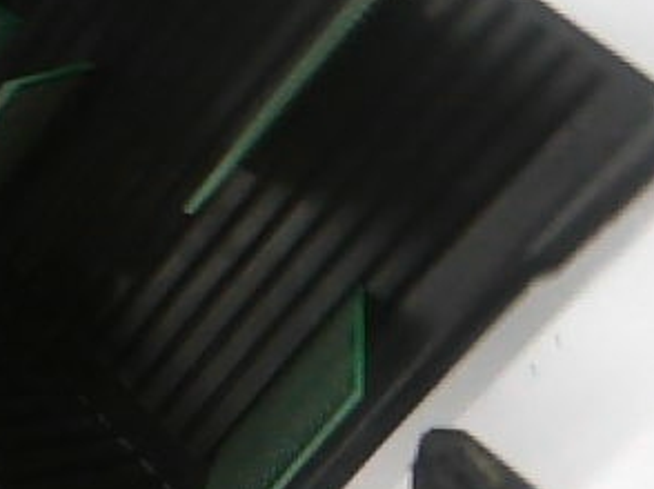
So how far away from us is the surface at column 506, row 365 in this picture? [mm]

293 mm.

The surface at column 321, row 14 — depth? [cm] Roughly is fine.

29 cm.

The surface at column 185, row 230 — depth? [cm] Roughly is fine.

30 cm.

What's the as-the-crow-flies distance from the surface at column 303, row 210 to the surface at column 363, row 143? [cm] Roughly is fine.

2 cm.

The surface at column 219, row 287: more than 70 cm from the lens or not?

No.

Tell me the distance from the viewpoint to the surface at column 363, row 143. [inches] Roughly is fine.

11 in.

